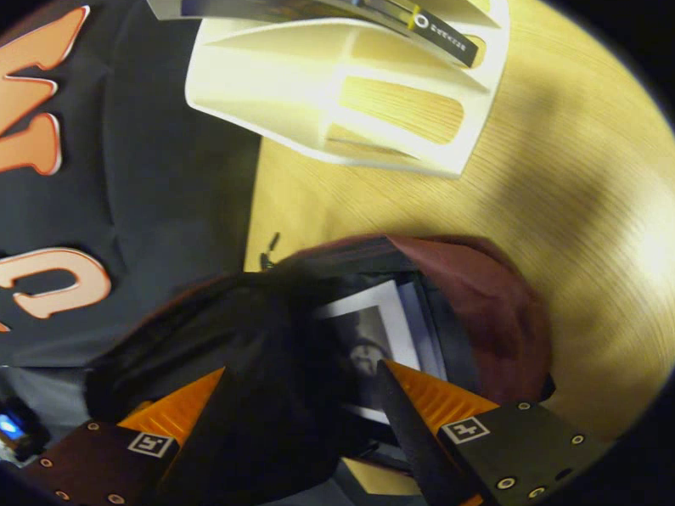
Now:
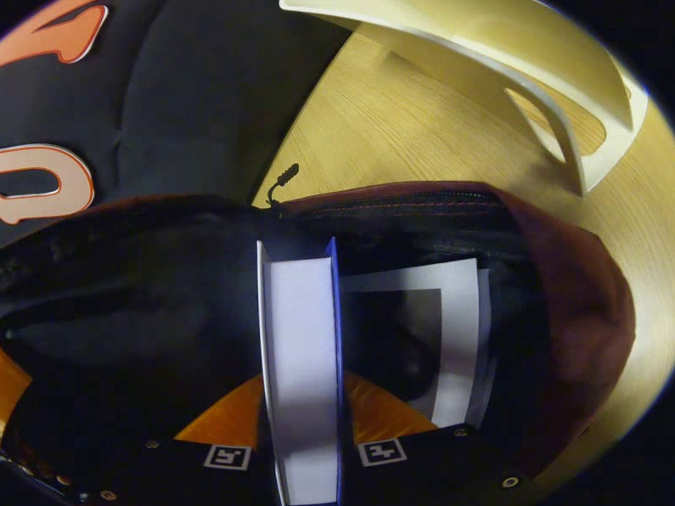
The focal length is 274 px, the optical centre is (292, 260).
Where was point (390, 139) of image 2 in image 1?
[325, 183]
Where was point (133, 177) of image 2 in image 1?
[136, 261]
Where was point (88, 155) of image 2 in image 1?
[94, 251]
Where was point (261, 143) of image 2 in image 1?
[234, 209]
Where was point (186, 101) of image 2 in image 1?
[160, 191]
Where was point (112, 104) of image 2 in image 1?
[101, 206]
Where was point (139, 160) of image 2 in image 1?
[139, 246]
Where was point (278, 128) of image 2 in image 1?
[243, 192]
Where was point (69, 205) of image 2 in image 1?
[90, 295]
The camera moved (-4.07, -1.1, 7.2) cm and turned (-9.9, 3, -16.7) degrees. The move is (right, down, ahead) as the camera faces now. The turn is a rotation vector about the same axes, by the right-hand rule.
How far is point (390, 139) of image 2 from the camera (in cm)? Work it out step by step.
In image 1: (325, 183)
Lens distortion: too large to triangulate
Depth ≈ 25.5 cm
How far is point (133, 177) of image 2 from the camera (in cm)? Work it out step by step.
In image 1: (136, 261)
Lens distortion: too large to triangulate
Depth ≈ 41.9 cm
